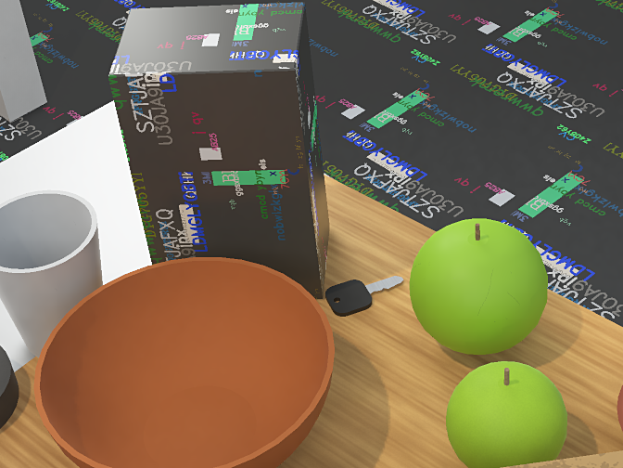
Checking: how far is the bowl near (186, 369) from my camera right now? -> 74.6 centimeters from the camera.
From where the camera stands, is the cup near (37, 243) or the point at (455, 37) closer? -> That would be the cup near (37, 243).
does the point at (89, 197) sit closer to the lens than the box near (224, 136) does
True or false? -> false
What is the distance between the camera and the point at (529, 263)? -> Somewhere near 70.9 centimeters.
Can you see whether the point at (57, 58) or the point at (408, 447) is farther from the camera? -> The point at (57, 58) is further away.
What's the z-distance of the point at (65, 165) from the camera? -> Maybe 91.0 centimeters.
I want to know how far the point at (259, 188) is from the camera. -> Approximately 73.4 centimeters.
